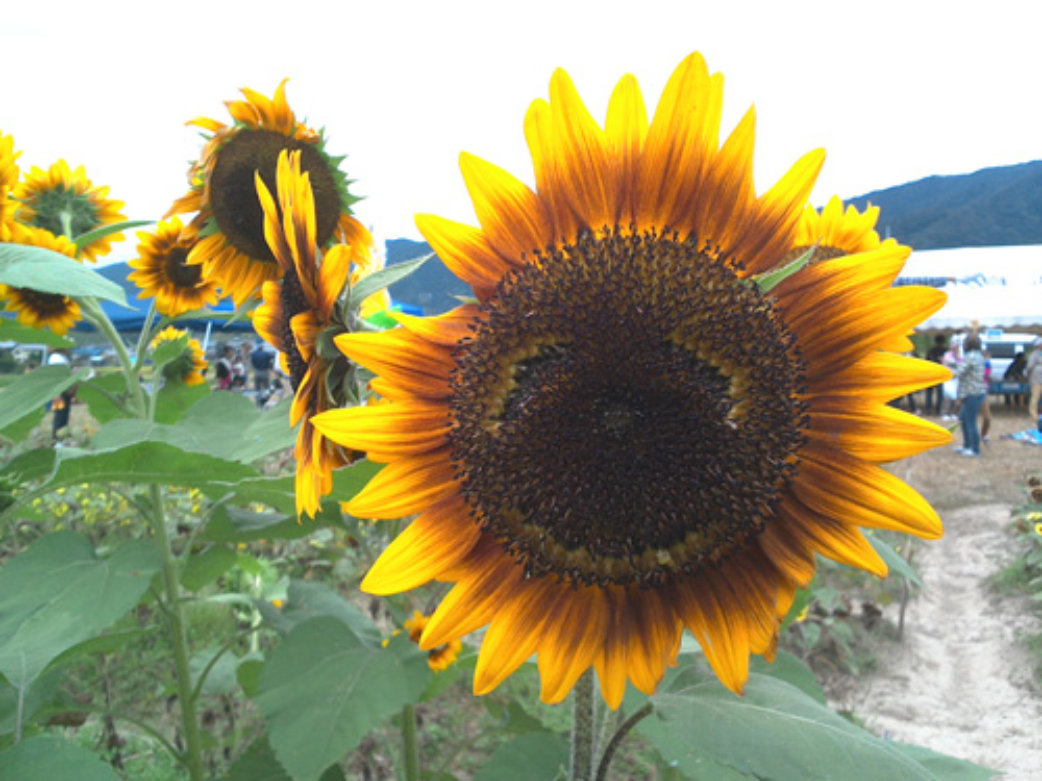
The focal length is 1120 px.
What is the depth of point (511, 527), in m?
0.366
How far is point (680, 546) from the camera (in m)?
0.358
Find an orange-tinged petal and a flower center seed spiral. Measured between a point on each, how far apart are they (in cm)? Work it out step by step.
Orange-tinged petal: pixel (861, 494), depth: about 35.1 cm
Flower center seed spiral: pixel (626, 411), depth: about 34.7 cm
Gap in the image plane: about 7.9 cm
Depth gap = 35.1 - 34.7 = 0.4 cm
Total distance = sqrt(gap in the image plane^2 + depth gap^2) = sqrt(7.9^2 + 0.4^2) = 7.9 cm
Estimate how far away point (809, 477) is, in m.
0.361
